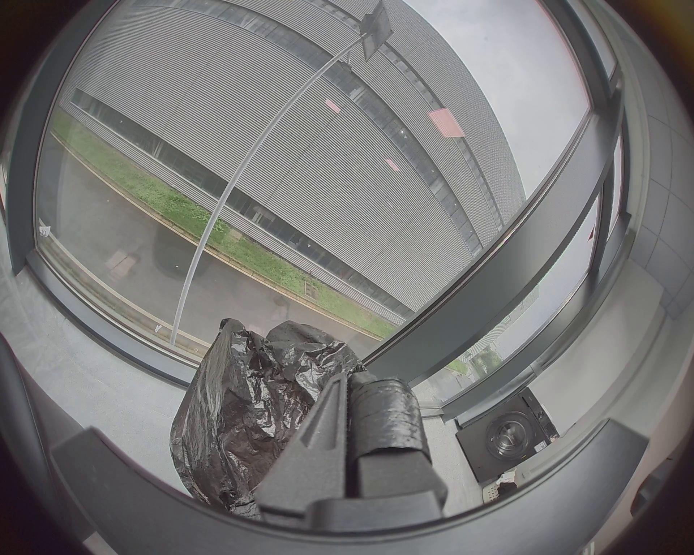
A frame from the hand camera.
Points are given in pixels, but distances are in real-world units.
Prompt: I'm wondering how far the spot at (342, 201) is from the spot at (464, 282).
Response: I'd say 0.436 m.

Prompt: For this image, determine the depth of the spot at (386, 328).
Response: The spot at (386, 328) sits about 0.612 m away.

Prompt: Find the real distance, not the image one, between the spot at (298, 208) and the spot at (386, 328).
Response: roughly 0.460 m

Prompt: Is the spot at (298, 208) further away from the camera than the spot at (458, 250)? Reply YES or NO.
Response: NO.

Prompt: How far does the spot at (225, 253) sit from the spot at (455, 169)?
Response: Somewhere around 0.684 m.

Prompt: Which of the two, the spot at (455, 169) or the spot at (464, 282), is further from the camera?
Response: Farther: the spot at (464, 282)

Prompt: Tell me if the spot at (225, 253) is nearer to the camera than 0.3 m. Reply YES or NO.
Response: NO.

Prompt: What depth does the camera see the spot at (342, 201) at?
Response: The camera is 0.420 m from the spot at (342, 201).

